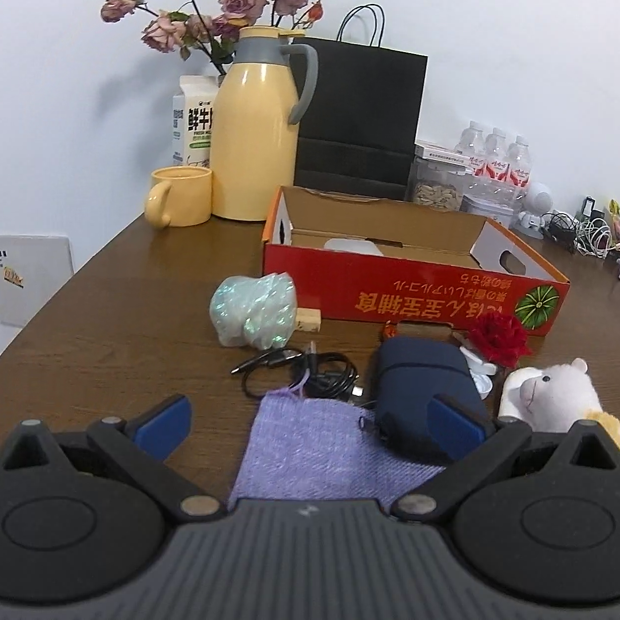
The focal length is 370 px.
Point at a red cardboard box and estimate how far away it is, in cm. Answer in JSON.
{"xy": [412, 293], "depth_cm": 33.1}
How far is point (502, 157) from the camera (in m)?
0.717
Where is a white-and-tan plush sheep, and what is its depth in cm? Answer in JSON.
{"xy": [561, 397], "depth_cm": 20.8}
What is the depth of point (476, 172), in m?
0.714
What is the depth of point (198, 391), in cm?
25.2
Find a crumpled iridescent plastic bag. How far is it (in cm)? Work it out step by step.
Pixel: (253, 315)
Endpoints: (209, 315), (296, 310)
Apparent span = sqrt((296 - 209)^2 + (315 - 310)^2) = 87 px
Real span ≈ 6.7 cm
Depth = focal length * real span / apparent span = 370 * 6.7 / 87 = 28.5 cm
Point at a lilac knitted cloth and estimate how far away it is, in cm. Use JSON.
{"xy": [318, 452], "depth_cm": 18.9}
